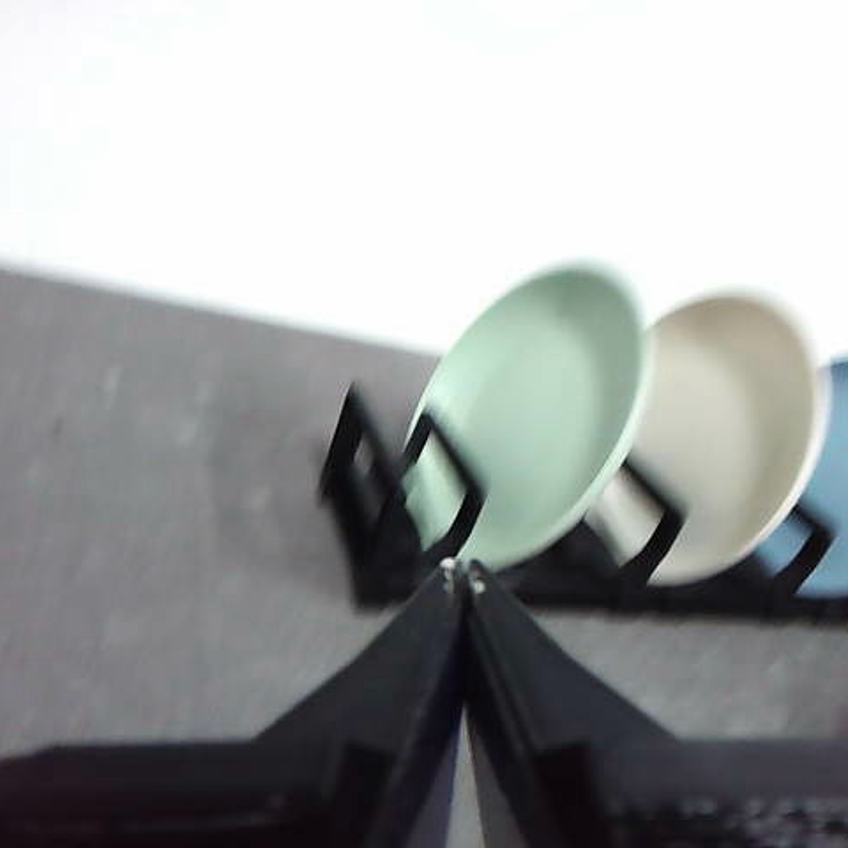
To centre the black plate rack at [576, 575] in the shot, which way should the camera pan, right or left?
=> Right.
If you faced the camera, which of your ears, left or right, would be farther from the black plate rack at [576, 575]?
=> Right.
